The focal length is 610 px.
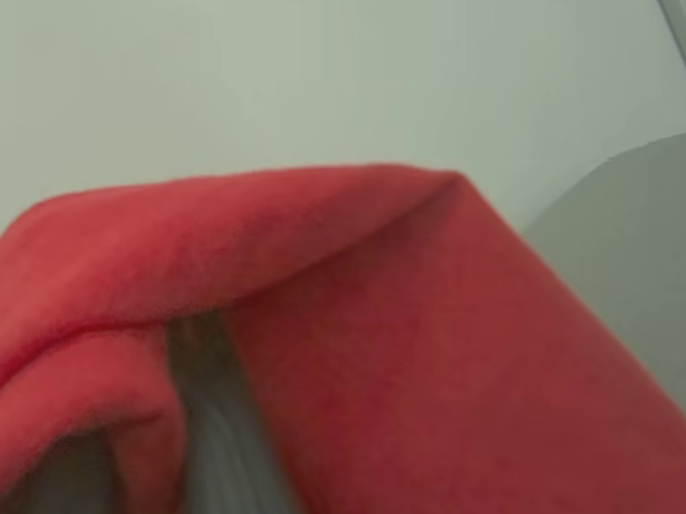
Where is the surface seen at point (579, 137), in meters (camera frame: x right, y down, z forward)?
(0.305, -0.159, 0.897)

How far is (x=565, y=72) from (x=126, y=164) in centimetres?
62.6

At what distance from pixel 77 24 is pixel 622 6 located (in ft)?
2.597

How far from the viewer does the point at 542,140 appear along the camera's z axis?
34.19 inches

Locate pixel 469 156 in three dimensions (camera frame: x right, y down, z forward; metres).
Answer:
(0.151, -0.125, 0.809)

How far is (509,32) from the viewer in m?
0.847

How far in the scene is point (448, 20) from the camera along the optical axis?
79.7 centimetres

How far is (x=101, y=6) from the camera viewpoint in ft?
1.741

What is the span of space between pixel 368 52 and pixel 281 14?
119 millimetres

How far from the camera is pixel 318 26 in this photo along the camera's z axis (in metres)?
0.687

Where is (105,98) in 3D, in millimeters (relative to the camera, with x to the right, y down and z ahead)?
(-219, -152, 535)

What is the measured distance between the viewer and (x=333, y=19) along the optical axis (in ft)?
2.290

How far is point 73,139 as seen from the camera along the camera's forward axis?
1.696 feet

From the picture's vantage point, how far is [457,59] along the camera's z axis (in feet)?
2.636

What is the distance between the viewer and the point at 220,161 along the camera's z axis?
600 millimetres
